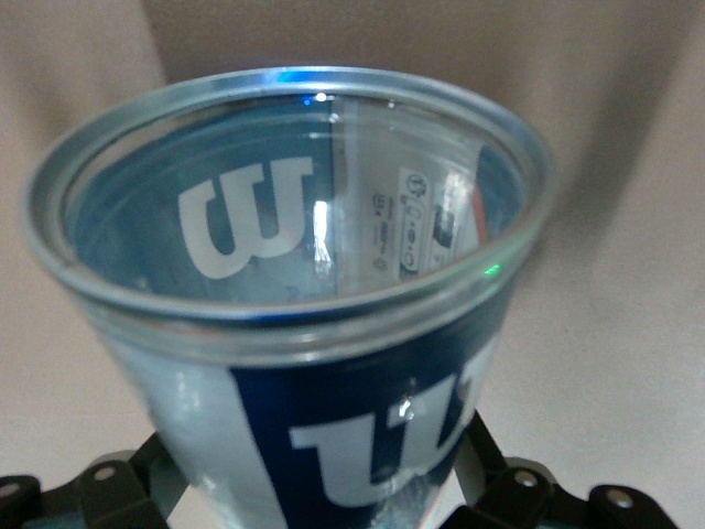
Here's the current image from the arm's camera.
Of pixel (578, 247) and pixel (506, 60), the lower depth value goes to pixel (506, 60).
Taking depth into account, pixel (86, 501) and pixel (316, 75) are 10.7 cm apart.
Pixel (86, 501) is at a depth of 9.4 cm.
The vector from pixel (506, 60) to pixel (500, 92) has a length of 0.7 cm.
The camera is separated from pixel (500, 92) by 9.7 cm.
distance from pixel (651, 181) to pixel (578, 247) is roughly 2.5 cm
